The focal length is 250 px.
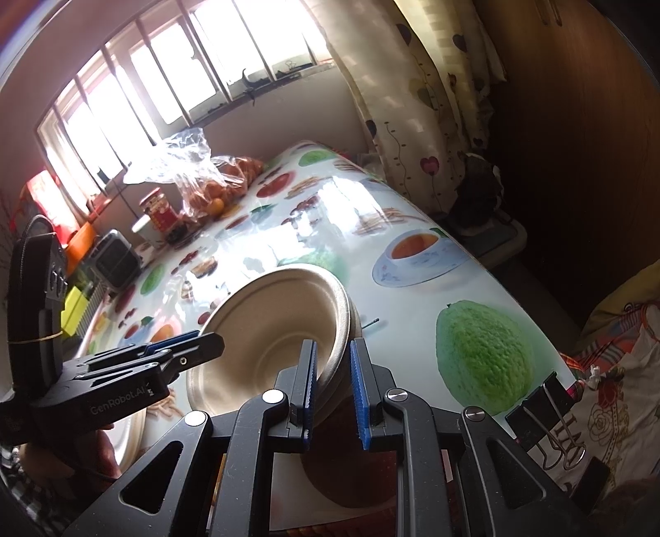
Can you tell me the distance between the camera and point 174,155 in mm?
489

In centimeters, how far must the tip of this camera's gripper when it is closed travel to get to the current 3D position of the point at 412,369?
6.9

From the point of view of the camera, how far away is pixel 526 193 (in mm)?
630

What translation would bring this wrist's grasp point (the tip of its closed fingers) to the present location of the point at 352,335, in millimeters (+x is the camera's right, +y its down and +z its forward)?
(11, -8, 1)

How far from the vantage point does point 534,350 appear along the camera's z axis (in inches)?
5.24

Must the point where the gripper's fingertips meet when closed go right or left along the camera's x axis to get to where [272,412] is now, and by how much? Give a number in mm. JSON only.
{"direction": "left", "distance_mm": 19}

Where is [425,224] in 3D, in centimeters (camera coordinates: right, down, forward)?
(10.3, -6.0, 25.4)

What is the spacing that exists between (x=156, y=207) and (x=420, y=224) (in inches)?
21.14

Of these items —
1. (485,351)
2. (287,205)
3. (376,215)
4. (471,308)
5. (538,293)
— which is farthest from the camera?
(538,293)

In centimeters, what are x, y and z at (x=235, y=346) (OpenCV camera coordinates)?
(-7.5, 5.2, 18.9)

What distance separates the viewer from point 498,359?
142mm

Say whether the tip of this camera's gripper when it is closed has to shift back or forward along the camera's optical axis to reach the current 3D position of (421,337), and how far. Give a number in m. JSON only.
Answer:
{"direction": "forward", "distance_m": 0.045}

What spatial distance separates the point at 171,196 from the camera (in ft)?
2.110

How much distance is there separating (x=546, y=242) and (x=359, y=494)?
94.4 cm

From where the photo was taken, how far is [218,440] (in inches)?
2.45

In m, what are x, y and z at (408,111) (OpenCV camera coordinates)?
(0.159, -0.341, 0.412)

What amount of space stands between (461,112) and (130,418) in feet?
3.475

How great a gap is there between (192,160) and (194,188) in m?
0.094

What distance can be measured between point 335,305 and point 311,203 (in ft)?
0.867

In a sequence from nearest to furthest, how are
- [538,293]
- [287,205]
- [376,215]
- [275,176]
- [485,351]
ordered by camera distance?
[485,351], [376,215], [287,205], [275,176], [538,293]

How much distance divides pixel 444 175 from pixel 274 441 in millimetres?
546

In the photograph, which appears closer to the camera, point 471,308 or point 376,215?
point 471,308

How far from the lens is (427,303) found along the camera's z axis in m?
0.191

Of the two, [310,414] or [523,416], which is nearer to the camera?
[310,414]

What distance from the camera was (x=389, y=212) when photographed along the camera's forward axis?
283mm

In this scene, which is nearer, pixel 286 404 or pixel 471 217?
pixel 286 404

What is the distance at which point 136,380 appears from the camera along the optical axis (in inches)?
3.44
